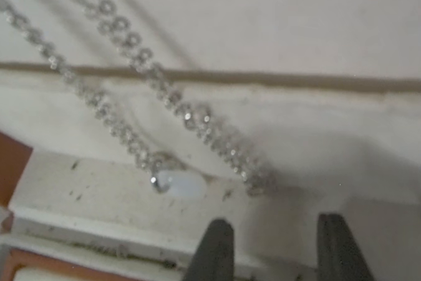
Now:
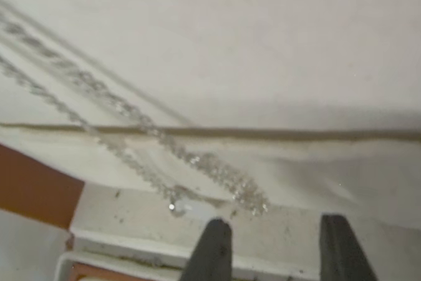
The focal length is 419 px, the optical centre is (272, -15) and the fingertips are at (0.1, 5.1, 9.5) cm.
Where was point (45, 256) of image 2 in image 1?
out of view
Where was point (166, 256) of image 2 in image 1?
[136, 244]
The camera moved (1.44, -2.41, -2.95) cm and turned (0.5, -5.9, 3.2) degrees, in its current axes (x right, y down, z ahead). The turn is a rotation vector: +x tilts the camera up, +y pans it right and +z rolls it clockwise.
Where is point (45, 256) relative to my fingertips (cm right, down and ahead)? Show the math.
Match in image 1: out of view, so can't triangulate
Estimated depth ≈ 23.6 cm
Right of the camera ≈ -12.8 cm
Down from the camera ≈ 14.2 cm
Offset = (right, down, depth) − fingertips = (-12.8, 14.2, 23.6) − (0.1, 5.1, 9.5) = (-12.9, 9.1, 14.1) cm
Between the fingers? no
